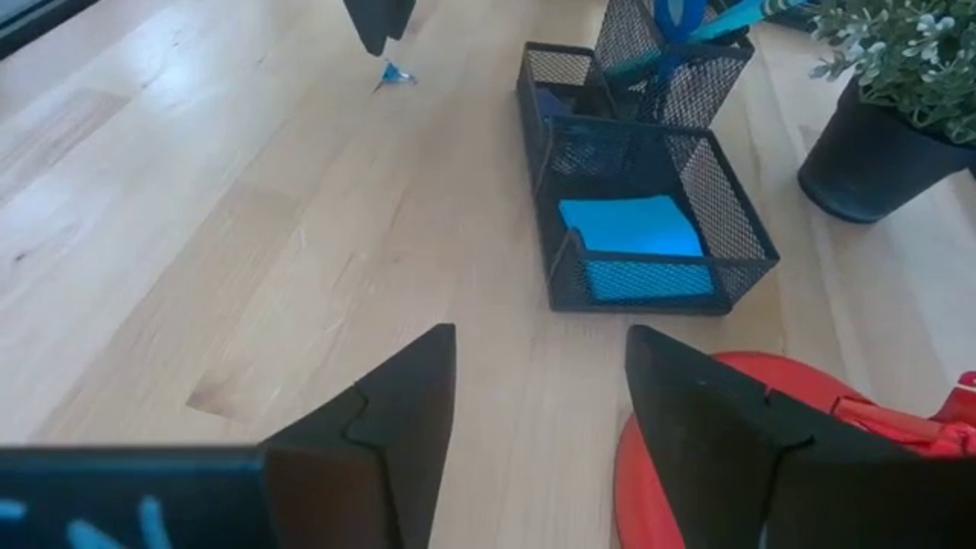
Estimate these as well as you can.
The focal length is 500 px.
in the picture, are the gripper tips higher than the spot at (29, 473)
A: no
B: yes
B: yes
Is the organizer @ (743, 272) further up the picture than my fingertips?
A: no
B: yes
B: yes
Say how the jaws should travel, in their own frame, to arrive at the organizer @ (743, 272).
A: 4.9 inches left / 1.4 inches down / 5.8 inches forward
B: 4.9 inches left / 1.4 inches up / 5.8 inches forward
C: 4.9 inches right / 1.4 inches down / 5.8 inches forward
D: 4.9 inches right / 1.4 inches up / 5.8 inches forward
C: 4.9 inches right / 1.4 inches down / 5.8 inches forward
